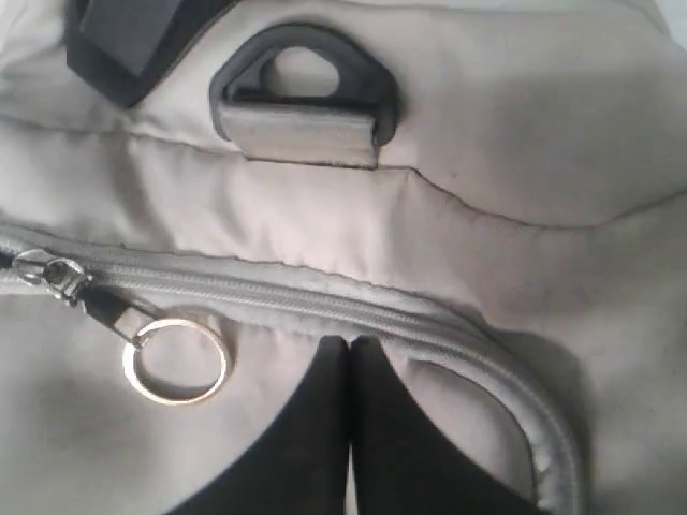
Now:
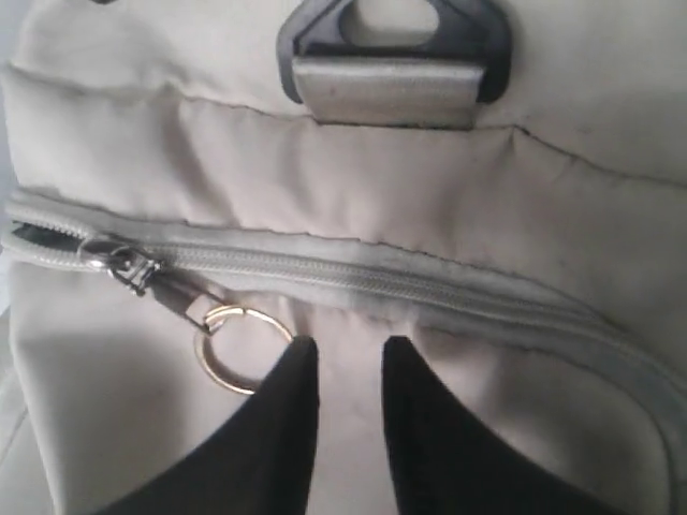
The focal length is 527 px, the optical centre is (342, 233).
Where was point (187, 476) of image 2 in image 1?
on the gripper
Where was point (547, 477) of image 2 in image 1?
on the gripper
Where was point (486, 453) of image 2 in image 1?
on the gripper
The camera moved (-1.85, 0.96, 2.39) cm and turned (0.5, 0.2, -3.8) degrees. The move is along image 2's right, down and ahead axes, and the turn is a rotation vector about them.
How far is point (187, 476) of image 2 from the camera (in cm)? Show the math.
Same point in image 1: it moves with the camera, so can't triangulate
Estimated depth ~ 6.7 cm
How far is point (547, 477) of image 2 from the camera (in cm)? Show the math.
Same point in image 1: it moves with the camera, so can't triangulate
Estimated depth ~ 6.6 cm
